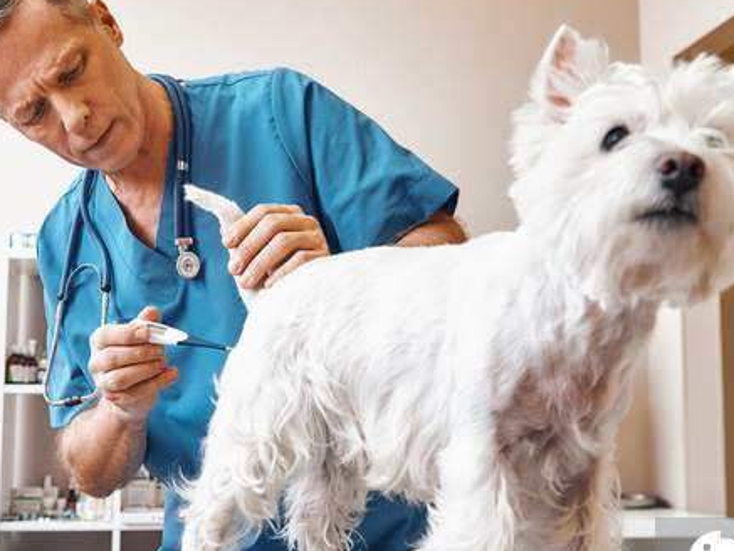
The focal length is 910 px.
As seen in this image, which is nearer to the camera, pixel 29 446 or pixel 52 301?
pixel 52 301

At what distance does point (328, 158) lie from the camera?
5.08ft

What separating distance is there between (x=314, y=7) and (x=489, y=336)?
347cm

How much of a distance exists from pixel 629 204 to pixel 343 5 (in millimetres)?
3583

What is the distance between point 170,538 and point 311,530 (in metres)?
0.45

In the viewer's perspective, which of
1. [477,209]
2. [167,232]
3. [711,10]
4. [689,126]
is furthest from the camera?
[477,209]

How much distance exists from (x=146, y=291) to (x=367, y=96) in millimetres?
2688

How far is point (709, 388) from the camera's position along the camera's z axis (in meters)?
3.47

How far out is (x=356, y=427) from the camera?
1013 millimetres

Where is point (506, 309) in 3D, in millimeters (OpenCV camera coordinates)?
(130, 32, 843)

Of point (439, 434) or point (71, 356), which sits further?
point (71, 356)

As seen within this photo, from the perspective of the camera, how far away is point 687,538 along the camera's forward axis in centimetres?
205

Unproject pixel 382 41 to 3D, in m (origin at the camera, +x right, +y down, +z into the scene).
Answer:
(0.07, -1.03, 4.07)

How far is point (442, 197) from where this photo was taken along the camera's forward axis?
4.83 ft

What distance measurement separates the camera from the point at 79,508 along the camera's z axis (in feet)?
11.8

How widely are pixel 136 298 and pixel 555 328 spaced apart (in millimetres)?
876

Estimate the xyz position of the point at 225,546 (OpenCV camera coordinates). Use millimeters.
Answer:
(-170, 327, 1086)

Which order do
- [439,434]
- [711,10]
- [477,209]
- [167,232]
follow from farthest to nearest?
[477,209]
[711,10]
[167,232]
[439,434]

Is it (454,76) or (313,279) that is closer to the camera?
(313,279)

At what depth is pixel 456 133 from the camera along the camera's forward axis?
13.2 ft

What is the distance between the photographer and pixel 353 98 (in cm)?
402

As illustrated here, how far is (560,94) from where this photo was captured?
813 millimetres

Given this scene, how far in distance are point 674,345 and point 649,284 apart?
300 centimetres
